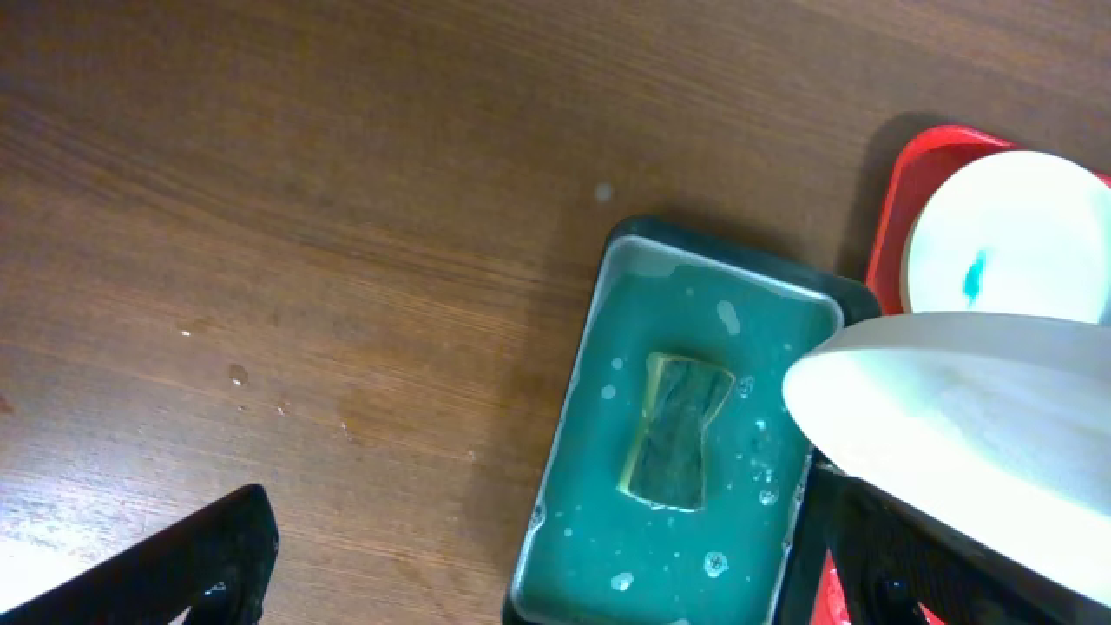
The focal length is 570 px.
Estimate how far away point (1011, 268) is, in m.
0.416
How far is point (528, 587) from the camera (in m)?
0.357
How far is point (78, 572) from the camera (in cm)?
33.9
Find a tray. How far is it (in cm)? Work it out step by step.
Location: (608, 561)
Endpoints: (561, 415), (820, 488)
Apparent size = √((820 − 561)² + (488 − 415)²) = 269 px
True size ≈ 18.1 cm
Distance from the camera = focal length × true size / apparent size = 570 × 18.1 / 269 = 38.4 cm
